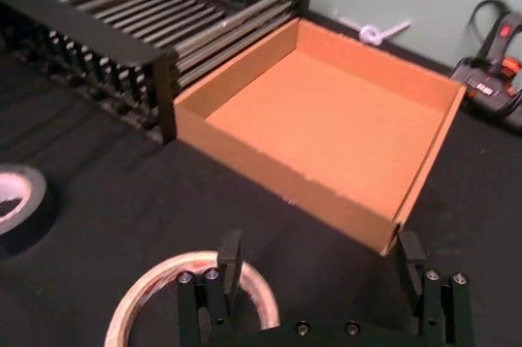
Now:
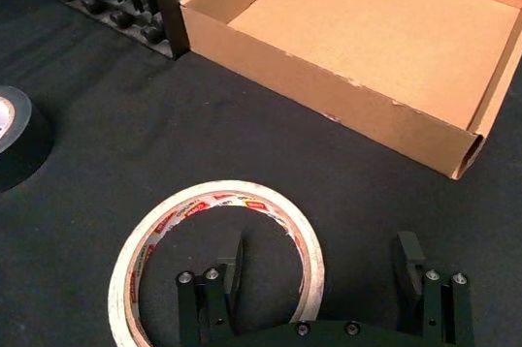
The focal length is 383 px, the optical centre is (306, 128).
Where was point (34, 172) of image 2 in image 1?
[40, 240]
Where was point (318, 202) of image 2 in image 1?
[276, 271]
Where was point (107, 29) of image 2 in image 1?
[105, 114]
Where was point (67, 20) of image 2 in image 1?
[71, 104]
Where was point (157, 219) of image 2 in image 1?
[147, 283]
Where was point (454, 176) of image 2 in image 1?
[383, 253]
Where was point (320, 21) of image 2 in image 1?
[285, 117]
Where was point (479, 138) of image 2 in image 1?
[399, 224]
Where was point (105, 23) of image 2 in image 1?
[104, 109]
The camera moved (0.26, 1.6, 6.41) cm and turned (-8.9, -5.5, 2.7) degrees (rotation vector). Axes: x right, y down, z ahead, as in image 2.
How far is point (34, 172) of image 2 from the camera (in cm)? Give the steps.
Same point in image 1: (40, 240)
Lens distortion: small
With the camera's turn undone = (40, 240) rotated by (8.9, 5.5, -2.7) degrees = (102, 184)
Disparity in x = 102 - 34 = 68 px
Pixels from centre = 102 - 306 = -204 px
Depth = (focal length × move right - pixels from centre × move ahead) / disparity = (383 × 0.26 - (-204) × 6.41) / 68 = (99.58 - (-1307.64)) / 68 = 1407.22 / 68 = 20.7 cm
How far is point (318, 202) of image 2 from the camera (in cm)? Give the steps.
Same point in image 1: (276, 271)
Lens distortion: small
With the camera's turn undone = (276, 271) rotated by (8.9, 5.5, -2.7) degrees = (318, 207)
Disparity in y = 207 - 202 = 5 px, too small to triangulate
Estimated depth ≈ 19.9 cm
